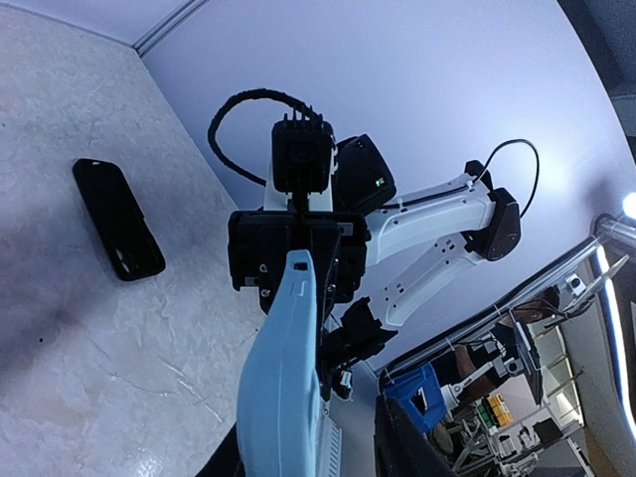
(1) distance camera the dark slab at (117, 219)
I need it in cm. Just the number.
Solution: 34.2
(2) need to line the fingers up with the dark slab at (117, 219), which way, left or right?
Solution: left
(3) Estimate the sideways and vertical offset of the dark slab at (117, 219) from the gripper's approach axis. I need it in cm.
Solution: 22.0 to the left, 4.3 down
